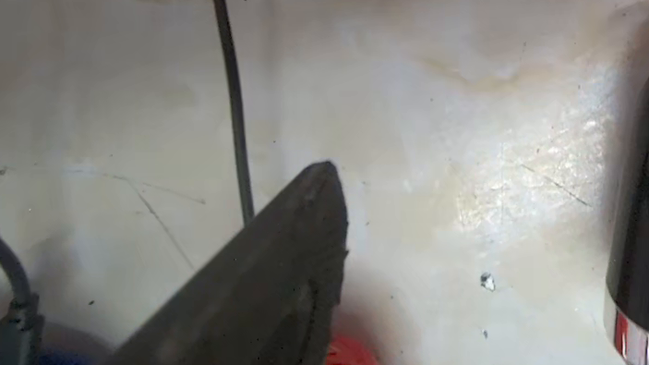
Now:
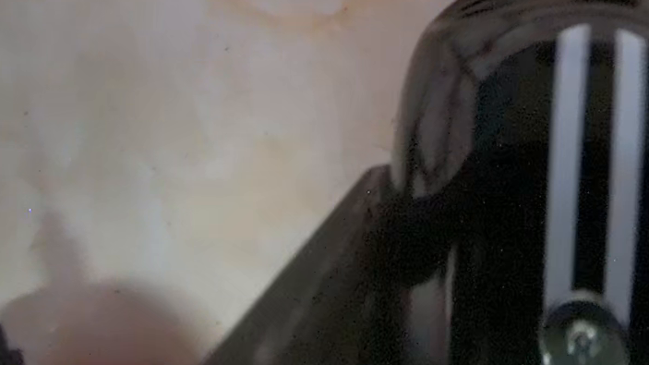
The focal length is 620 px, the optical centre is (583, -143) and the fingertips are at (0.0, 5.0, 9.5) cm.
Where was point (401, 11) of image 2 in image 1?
[552, 78]
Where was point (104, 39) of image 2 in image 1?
[345, 89]
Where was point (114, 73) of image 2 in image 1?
[348, 113]
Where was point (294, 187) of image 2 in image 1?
[463, 195]
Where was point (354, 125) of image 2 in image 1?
[511, 151]
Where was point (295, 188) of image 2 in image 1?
[464, 196]
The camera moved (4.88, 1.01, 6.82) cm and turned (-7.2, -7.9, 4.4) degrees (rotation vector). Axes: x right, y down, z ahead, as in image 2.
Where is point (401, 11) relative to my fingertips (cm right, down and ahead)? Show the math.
Match in image 1: (552, 78)
Lens distortion: small
Without the rotation = (552, 78) rotated by (7.2, 7.9, -4.4) degrees = (651, -7)
Disparity in x = 651 - 401 = 250 px
Pixels from centre = 651 - 583 = 68 px
Depth = (focal length · move right - pixels from centre · move ahead) / disparity = (620 · 4.88 - 68 · 6.82) / 250 = (3025.6 - 463.76) / 250 = 2561.84 / 250 = 10.2 cm
Right of the camera ≈ -3.0 cm
Down from the camera ≈ 2.4 cm
Offset = (right, down, depth) - fingertips = (-3.0, 2.4, 10.2) - (0.0, 5.0, 9.5) = (-3.0, -2.6, 0.7) cm
Between the fingers? no
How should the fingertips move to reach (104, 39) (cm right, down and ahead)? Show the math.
Match in image 1: (345, 89)
Lens distortion: small
Without the rotation = (345, 89) rotated by (7.2, 7.9, -4.4) degrees = (460, 9)
Disparity in x = 460 - 104 = 356 px
Pixels from centre = 460 - 583 = -123 px
Depth = (focal length · move right - pixels from centre · move ahead) / disparity = (620 · 4.88 - (-123) · 6.82) / 356 = (3025.6 - (-838.86)) / 356 = 3864.46 / 356 = 10.9 cm
Right of the camera ≈ -8.5 cm
Down from the camera ≈ 3.0 cm
Offset = (right, down, depth) - fingertips = (-8.5, 3.0, 10.9) - (0.0, 5.0, 9.5) = (-8.5, -2.0, 1.4) cm
Between the fingers? no
